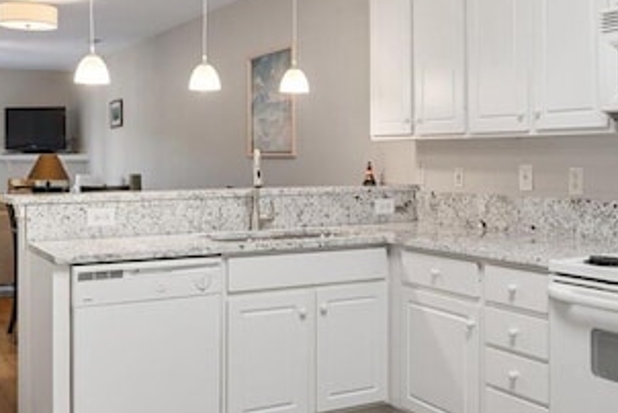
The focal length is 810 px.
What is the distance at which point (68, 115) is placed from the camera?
11593mm

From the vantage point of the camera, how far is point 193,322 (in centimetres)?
323

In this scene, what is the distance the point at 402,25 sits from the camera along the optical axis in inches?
155

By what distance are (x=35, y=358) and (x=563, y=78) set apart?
2.34 m

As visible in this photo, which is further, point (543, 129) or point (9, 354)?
point (9, 354)

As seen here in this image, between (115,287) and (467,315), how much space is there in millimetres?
1345

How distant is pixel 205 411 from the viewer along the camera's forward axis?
328 centimetres

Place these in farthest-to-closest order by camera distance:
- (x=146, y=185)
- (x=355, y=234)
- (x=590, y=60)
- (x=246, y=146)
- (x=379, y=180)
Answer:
(x=146, y=185) → (x=246, y=146) → (x=379, y=180) → (x=355, y=234) → (x=590, y=60)

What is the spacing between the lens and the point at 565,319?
2681mm

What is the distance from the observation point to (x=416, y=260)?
3.48 metres

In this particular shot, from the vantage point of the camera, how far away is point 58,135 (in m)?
11.3

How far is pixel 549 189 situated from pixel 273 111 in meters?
2.82

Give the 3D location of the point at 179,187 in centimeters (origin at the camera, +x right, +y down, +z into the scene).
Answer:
(-125, -20, 786)

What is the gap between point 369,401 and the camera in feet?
12.0

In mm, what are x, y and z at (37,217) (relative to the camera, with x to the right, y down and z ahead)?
(-1113, 41, 3387)

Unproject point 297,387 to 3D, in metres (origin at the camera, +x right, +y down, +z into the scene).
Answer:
(-0.04, 0.76, 3.48)

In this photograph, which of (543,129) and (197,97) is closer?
(543,129)

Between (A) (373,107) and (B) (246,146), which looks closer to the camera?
(A) (373,107)

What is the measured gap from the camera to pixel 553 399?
2775 millimetres

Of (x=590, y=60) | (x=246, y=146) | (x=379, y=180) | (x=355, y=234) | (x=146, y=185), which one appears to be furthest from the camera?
(x=146, y=185)

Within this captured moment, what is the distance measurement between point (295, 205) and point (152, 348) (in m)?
1.11

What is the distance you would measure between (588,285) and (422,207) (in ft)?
5.87

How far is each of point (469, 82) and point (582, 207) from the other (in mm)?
721
